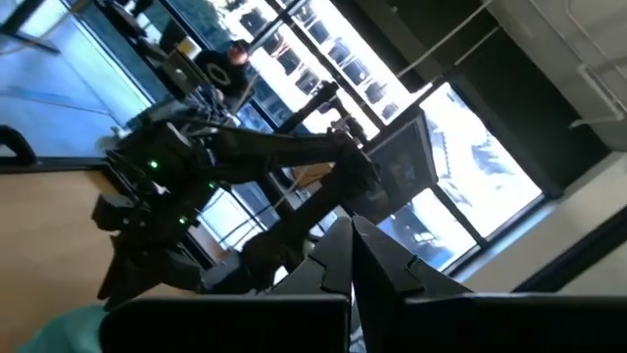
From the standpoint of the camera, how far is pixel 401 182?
1184 mm

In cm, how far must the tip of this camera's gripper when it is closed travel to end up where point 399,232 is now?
337.7

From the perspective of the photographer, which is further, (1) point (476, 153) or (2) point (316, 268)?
(1) point (476, 153)

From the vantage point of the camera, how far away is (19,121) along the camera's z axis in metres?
1.86

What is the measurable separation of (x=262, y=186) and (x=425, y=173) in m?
0.62

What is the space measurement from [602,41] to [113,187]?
10.385ft

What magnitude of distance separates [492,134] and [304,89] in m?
1.95

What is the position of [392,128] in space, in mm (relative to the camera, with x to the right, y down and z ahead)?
(232, -155, 967)

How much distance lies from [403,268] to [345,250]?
1.5 cm

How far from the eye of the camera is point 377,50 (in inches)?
125.33

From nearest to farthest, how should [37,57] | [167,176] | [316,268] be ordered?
1. [316,268]
2. [167,176]
3. [37,57]

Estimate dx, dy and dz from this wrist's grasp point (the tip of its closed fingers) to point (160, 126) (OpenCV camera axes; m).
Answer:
(-0.191, -0.082, 0.257)

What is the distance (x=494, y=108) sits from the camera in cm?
301.9

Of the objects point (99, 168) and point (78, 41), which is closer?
point (99, 168)

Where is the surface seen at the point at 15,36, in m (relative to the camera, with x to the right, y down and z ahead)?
(-2.297, -1.091, 2.402)

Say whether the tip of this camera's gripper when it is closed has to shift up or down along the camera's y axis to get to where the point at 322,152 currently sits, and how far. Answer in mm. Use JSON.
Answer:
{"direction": "up", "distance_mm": 62}

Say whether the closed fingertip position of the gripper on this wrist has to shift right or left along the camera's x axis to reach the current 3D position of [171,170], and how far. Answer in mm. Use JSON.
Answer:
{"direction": "left", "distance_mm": 181}

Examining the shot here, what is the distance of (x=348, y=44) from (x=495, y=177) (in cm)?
200.6

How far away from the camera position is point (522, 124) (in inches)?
117.98

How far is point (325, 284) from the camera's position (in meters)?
0.06

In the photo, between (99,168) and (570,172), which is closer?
(99,168)

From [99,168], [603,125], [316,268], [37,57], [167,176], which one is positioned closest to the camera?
[316,268]

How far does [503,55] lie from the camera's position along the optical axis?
2.98 m

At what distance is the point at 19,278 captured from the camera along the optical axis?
38.2cm

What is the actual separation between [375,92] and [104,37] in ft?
9.45

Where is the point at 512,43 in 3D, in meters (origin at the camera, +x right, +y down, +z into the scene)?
(1.854, -1.285, 2.961)

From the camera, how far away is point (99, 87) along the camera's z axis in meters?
2.83
